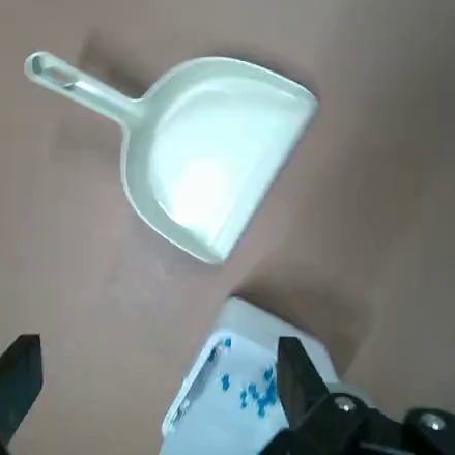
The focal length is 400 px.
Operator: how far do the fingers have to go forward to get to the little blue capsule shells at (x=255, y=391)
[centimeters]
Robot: The little blue capsule shells at (x=255, y=391) is 34.1 cm ahead.
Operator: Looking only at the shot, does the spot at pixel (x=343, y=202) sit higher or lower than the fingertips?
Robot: In the shot, the spot at pixel (x=343, y=202) appears higher than the fingertips.
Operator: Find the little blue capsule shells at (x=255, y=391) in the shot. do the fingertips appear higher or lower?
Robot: In the shot, the fingertips appear higher than the little blue capsule shells at (x=255, y=391).
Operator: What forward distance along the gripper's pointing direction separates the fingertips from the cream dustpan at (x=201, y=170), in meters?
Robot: Approximately 0.356 m.
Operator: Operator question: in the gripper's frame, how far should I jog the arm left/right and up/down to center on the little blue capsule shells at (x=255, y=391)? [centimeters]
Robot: The alignment correction needed for the little blue capsule shells at (x=255, y=391) in the gripper's own frame is 9.7 cm to the right and 22.8 cm down.
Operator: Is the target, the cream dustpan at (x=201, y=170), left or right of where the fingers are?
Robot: Right for the cream dustpan at (x=201, y=170).
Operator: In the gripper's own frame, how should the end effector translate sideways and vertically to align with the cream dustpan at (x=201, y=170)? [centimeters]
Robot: To line the gripper up with the cream dustpan at (x=201, y=170) in its own frame, it should move 2.5 cm to the right and 5.8 cm up.
